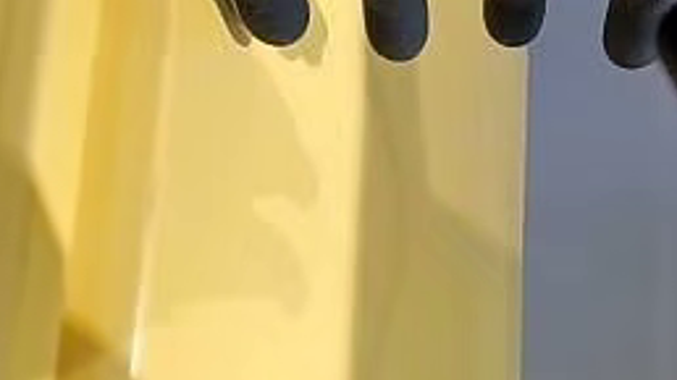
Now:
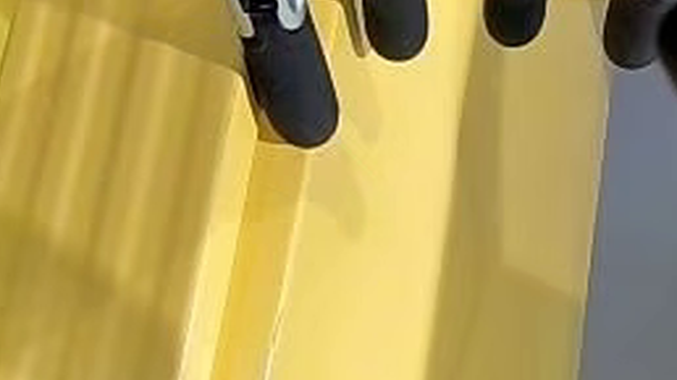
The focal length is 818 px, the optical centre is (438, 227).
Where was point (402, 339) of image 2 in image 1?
[315, 290]
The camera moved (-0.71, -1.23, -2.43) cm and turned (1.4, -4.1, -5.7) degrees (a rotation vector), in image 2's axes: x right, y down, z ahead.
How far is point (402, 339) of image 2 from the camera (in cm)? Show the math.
Same point in image 1: (315, 290)
Lens distortion: small
With the camera's turn undone = (315, 290) rotated by (-1.4, 4.1, 5.7) degrees = (367, 300)
Shift in y = 300 - 339 = -39 px
Pixels from centre = 300 - 227 = 73 px
Depth = (focal length * move down - pixels from centre * move ahead) / shift = (818 * (-1.23) - 73 * (-2.43)) / (-39) = (-1006.14 - (-177.39)) / (-39) = -828.75 / (-39) = 21.2 cm
